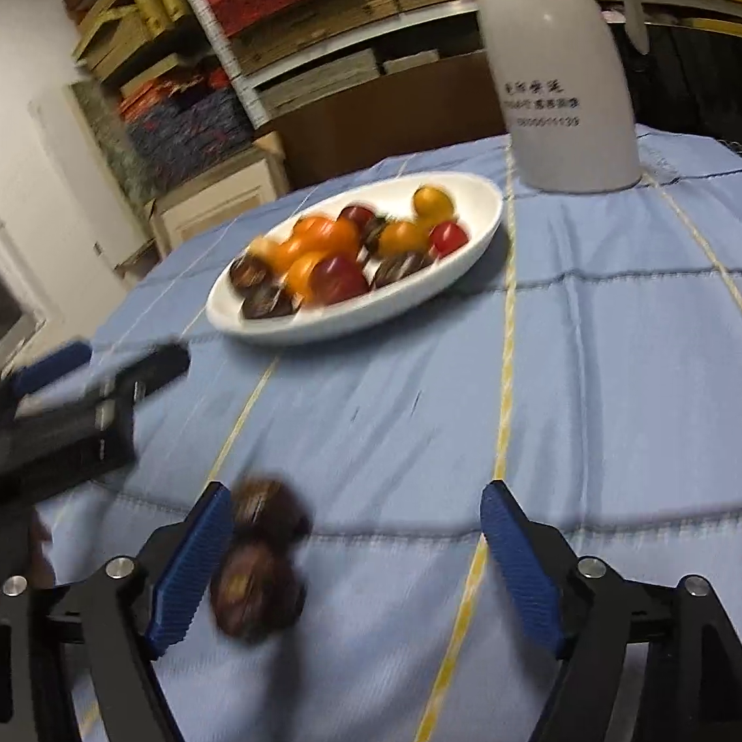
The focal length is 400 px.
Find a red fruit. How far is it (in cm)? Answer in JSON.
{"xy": [335, 280], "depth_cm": 24.7}
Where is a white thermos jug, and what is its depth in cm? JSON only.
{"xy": [556, 71], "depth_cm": 23.3}
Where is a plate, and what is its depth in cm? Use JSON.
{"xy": [477, 198], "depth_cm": 30.2}
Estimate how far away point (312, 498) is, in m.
0.183
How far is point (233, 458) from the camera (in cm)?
22.3
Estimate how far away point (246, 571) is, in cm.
13.9
